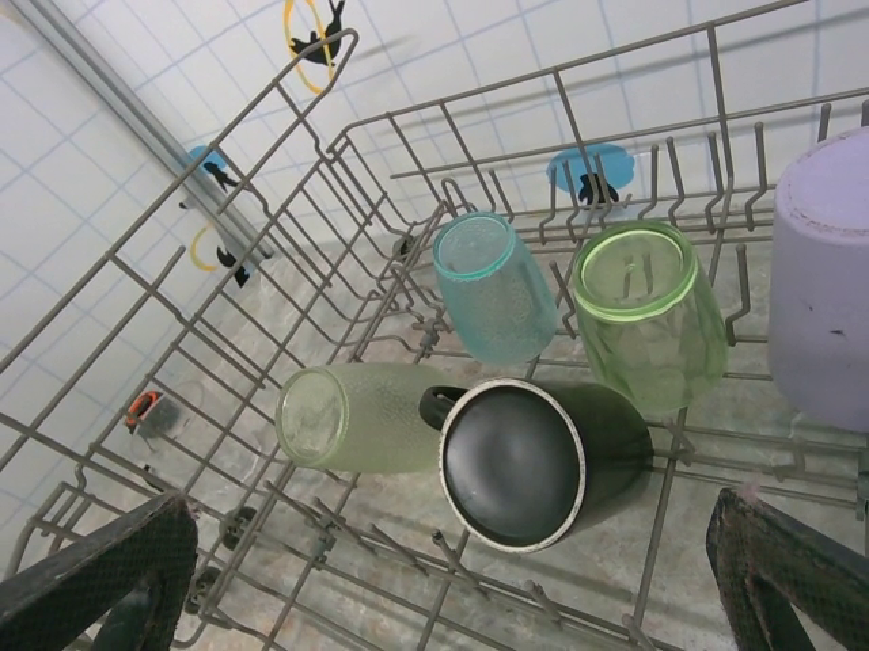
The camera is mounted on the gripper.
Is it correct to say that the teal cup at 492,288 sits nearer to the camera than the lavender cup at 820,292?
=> no
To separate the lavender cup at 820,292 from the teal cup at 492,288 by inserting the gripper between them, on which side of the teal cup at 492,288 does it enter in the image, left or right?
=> right
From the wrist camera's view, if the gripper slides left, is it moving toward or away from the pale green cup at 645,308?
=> away from
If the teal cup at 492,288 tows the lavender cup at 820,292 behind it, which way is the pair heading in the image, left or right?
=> left
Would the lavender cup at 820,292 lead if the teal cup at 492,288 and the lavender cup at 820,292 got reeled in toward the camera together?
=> yes
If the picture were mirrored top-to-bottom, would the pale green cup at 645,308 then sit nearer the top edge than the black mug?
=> no
